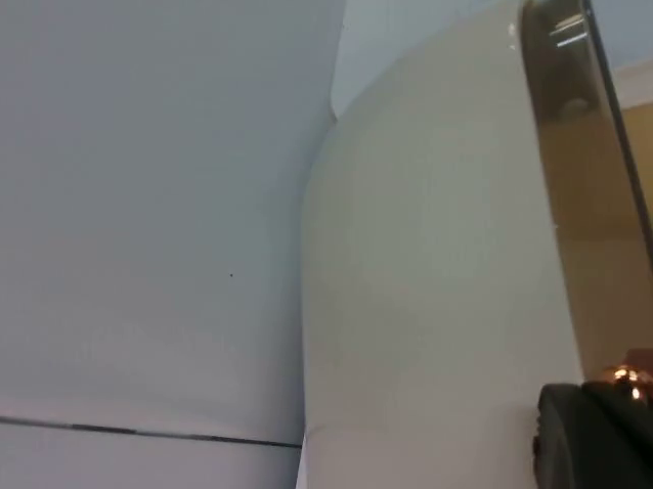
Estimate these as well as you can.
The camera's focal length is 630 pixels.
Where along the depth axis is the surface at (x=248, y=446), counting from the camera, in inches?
18.4 in

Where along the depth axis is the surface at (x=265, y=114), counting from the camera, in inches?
19.5 in

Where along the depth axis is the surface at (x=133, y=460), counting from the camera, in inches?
14.8 in

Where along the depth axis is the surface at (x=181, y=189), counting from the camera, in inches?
16.3 in

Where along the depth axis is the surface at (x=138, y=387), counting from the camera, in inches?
15.0 in

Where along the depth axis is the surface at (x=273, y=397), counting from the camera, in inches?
19.5 in

